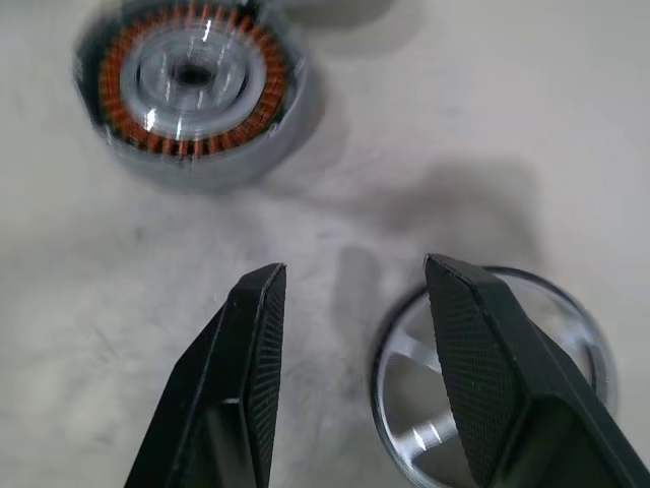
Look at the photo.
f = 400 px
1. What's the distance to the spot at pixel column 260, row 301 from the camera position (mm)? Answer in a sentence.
It's 76 millimeters away.
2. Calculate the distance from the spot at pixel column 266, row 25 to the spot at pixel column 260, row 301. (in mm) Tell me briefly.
About 161 millimeters apart.
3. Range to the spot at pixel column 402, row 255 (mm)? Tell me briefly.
Maybe 176 millimeters.
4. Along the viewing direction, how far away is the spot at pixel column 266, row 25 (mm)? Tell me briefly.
Depth: 188 millimeters.
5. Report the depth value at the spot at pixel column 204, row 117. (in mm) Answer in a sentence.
It's about 168 millimeters away.
